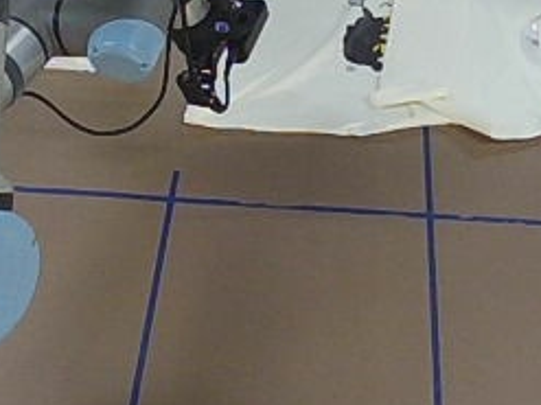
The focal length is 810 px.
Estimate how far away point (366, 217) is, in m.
1.232
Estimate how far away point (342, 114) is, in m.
1.345
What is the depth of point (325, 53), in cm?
142.5
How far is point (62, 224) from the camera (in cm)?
121.8
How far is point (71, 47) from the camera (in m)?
0.918
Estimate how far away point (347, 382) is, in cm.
107.5
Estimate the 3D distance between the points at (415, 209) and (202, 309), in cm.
36.2
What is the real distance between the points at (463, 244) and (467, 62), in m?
0.384
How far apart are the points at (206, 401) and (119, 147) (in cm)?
46.4
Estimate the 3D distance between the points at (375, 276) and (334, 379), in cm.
17.4
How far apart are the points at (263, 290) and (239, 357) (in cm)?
11.0
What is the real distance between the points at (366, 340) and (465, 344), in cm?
13.4
